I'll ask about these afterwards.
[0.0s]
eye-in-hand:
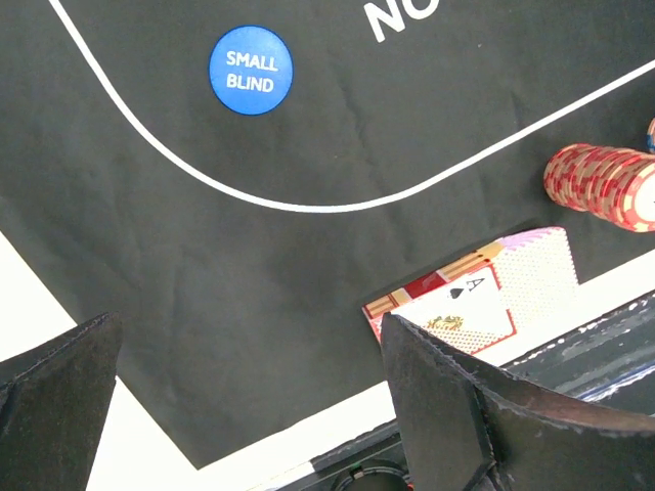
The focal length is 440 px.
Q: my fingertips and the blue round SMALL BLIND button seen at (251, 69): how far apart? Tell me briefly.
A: Around 16.7 cm, I'd say.
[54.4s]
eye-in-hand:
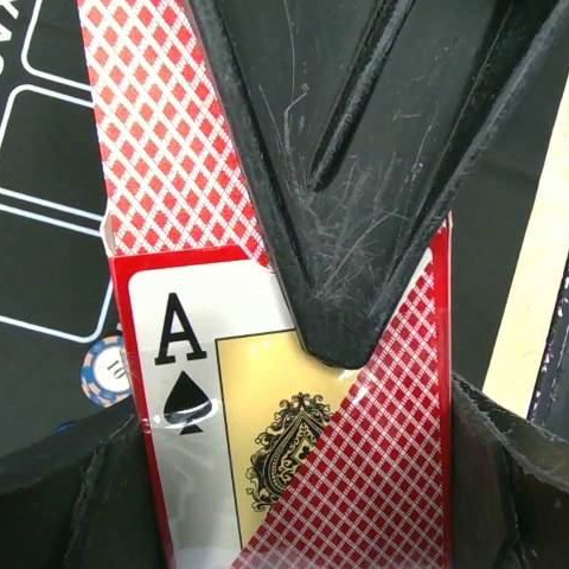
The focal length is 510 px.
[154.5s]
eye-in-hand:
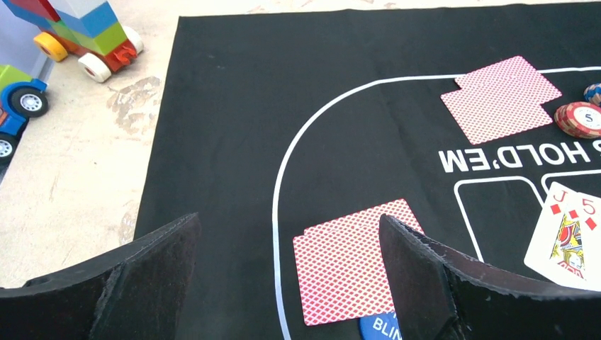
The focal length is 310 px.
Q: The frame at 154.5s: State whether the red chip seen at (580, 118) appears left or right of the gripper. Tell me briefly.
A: Pretty sure it's right.
